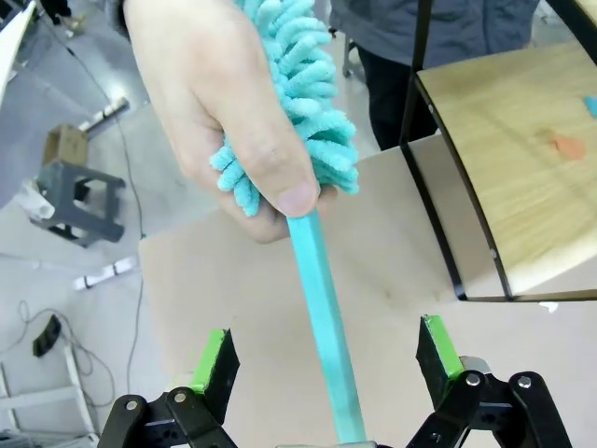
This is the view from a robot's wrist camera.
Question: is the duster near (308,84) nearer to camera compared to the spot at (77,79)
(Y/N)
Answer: Y

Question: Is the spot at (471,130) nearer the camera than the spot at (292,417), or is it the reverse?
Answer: spot at (471,130)

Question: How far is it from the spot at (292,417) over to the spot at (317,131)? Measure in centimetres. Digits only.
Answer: 36.5

